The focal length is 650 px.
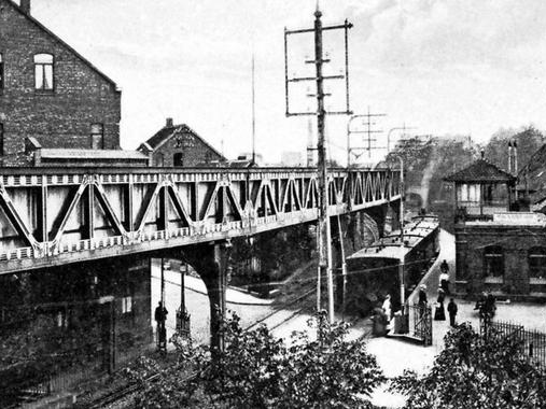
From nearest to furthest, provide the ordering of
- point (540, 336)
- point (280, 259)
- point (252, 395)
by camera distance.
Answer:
point (252, 395) → point (540, 336) → point (280, 259)

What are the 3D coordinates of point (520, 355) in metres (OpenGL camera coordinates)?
(3.97, -2.43, -10.79)

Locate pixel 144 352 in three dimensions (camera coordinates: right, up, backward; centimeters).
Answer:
(-493, -569, -2478)

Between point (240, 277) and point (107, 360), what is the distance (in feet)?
66.8

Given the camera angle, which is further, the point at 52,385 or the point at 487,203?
the point at 487,203

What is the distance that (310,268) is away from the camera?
4750 cm

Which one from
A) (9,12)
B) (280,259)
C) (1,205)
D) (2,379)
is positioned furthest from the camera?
(280,259)

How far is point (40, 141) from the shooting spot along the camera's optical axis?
29.5m

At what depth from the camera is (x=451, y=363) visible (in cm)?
986

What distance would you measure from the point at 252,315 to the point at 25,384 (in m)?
14.2

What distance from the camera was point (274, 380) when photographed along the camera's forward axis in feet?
30.3

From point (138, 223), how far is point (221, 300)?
15.3 ft

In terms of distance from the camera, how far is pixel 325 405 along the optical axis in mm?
8908

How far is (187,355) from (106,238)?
4945mm

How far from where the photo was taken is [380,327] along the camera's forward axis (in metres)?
25.5

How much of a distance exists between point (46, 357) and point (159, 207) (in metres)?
8.18

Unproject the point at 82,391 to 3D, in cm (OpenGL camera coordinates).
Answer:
(-589, -578, -1979)

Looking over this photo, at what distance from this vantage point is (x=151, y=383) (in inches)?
379

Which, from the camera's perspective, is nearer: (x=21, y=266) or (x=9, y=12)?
(x=21, y=266)

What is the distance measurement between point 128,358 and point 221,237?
843 cm

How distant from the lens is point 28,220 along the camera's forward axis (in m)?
12.1

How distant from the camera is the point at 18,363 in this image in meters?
19.8
